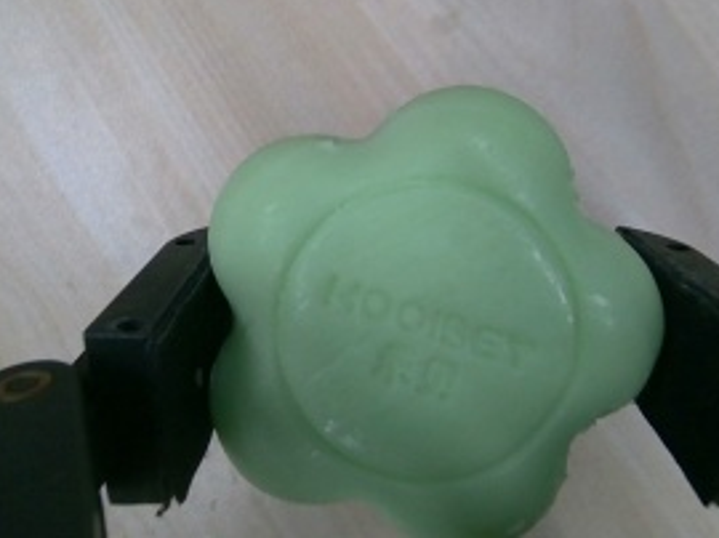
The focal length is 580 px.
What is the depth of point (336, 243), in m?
0.070
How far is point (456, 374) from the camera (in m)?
0.069
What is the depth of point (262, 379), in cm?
7.4
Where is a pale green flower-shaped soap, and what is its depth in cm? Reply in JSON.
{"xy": [448, 331], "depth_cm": 6.9}
